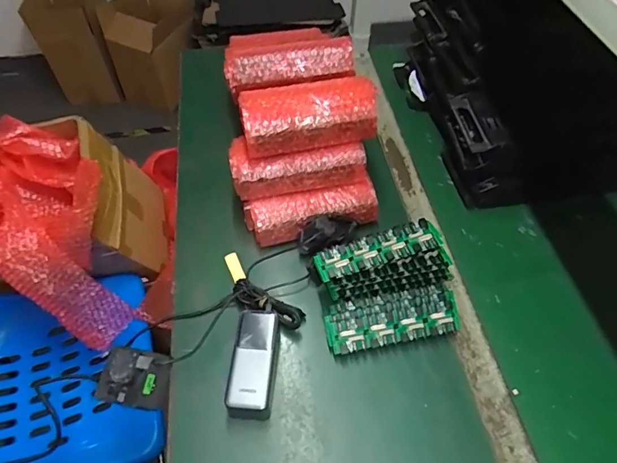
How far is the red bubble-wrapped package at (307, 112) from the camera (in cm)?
69.6
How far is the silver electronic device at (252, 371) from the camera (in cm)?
59.1
